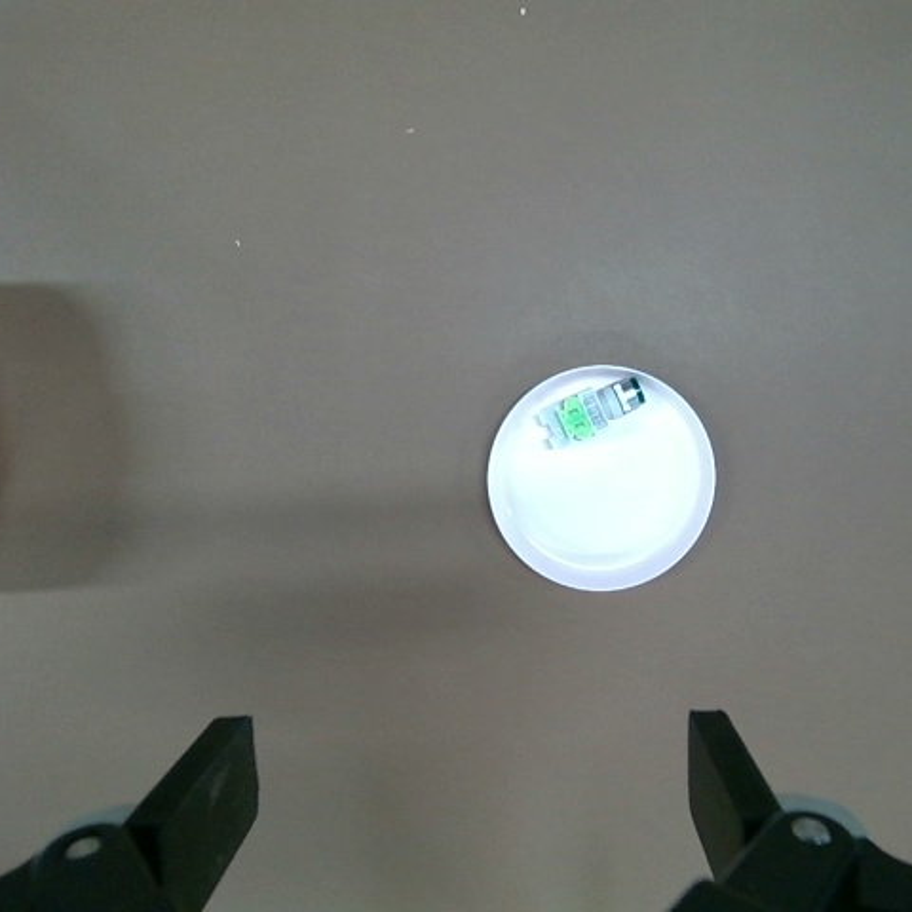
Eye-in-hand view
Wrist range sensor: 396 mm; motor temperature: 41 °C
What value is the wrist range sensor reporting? 396 mm
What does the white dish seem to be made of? It seems to be made of smooth plastic or a similar glossy material.
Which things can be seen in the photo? There is a white dish holding a small grey and green component, two dark gripper fingers, and a plain grey-brown surface with a few tiny specks.
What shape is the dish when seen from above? The dish is round.
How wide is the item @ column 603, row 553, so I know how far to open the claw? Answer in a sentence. For the item @ column 603, row 553, the width is 18.6 cm.
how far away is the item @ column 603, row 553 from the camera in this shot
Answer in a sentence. Seen from the camera, the item @ column 603, row 553 lies at a depth of 61.6 cm.
